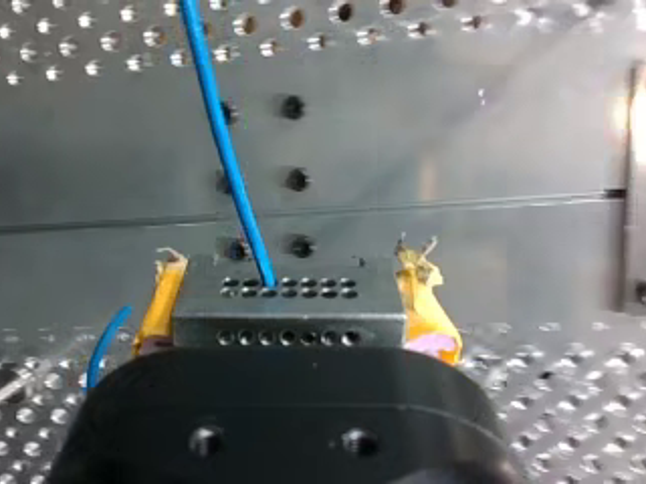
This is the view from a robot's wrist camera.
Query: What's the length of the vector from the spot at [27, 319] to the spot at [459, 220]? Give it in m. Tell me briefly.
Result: Going straight from the spot at [27, 319] to the spot at [459, 220] covers 0.233 m.
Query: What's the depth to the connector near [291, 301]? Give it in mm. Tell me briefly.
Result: Relative to the camera, the connector near [291, 301] sits at a depth of 110 mm.
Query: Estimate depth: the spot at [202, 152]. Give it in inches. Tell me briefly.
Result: The distance between the lens and the spot at [202, 152] is 11.4 in.
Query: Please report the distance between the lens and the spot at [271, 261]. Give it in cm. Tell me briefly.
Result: Looking through the camera, the spot at [271, 261] is about 29.6 cm away.
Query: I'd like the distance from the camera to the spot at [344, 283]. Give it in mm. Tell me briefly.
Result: The spot at [344, 283] lies at roughly 116 mm from the camera.
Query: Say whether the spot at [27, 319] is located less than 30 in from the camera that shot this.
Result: yep
